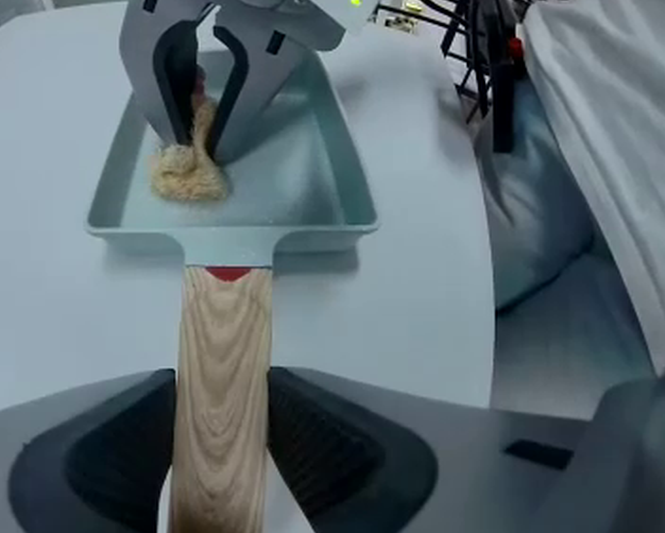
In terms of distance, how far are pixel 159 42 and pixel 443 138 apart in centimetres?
26.2

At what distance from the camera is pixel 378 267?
196mm

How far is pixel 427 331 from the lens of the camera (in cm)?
18.7

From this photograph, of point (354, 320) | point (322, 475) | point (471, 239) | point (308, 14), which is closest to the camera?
point (322, 475)

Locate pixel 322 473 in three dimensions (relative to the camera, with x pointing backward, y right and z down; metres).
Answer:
(-0.082, 0.001, 0.063)

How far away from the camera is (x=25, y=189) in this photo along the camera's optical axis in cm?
13.1

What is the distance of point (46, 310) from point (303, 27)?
0.710 ft

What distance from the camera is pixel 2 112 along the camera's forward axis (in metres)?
0.143

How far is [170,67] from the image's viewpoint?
0.123m

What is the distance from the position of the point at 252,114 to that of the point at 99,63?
266mm

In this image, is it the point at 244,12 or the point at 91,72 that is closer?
the point at 244,12

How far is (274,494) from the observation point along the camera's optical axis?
0.120m

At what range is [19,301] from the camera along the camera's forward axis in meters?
0.107

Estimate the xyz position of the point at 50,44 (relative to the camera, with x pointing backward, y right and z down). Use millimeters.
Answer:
(-201, -385, -335)

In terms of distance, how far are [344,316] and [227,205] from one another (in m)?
0.103

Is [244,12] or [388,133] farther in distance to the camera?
[388,133]

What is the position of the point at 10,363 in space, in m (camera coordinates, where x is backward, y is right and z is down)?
(-0.092, -0.174, 0.067)

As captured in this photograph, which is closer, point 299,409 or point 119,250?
point 299,409

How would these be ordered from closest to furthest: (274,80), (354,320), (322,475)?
1. (322,475)
2. (274,80)
3. (354,320)

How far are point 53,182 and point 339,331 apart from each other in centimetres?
23.8

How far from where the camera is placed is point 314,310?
17.0cm

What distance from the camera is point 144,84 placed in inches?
4.63

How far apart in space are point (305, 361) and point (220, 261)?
0.073 meters
